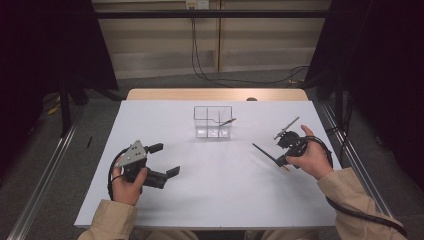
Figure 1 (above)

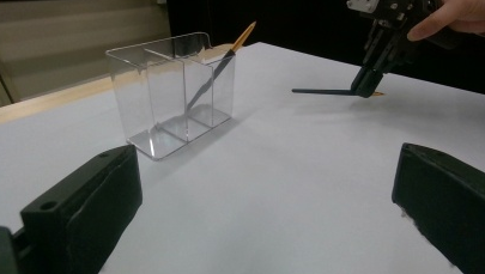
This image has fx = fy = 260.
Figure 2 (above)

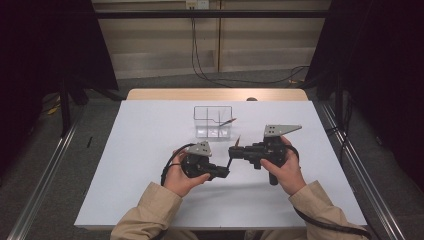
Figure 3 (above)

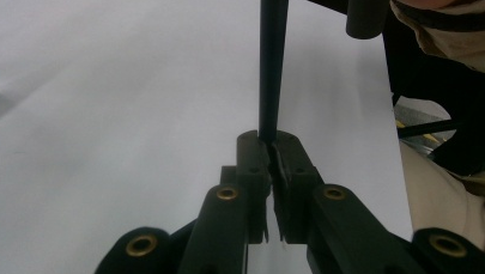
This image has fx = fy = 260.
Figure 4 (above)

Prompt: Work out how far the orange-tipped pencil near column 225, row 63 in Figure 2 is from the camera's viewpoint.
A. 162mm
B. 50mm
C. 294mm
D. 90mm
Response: C

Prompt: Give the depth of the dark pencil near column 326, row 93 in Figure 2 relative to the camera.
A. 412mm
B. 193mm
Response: A

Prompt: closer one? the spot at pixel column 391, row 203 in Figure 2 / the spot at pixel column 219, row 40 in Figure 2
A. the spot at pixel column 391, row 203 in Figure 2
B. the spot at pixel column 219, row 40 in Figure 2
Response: A

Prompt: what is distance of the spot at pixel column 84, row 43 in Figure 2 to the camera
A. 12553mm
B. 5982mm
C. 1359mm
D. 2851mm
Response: C

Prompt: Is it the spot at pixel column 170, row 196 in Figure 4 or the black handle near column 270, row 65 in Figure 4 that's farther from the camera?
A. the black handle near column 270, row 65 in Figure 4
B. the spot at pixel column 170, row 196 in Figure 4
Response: B

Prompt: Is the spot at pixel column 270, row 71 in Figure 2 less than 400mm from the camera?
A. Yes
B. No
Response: B

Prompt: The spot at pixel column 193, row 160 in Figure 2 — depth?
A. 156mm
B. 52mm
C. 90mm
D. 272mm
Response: D

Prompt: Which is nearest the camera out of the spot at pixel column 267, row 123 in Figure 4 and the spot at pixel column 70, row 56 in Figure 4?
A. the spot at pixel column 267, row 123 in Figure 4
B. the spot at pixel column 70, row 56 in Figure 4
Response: A

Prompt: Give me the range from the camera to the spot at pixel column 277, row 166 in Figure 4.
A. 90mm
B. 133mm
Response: A

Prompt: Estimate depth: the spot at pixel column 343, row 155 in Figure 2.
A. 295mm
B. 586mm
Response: A

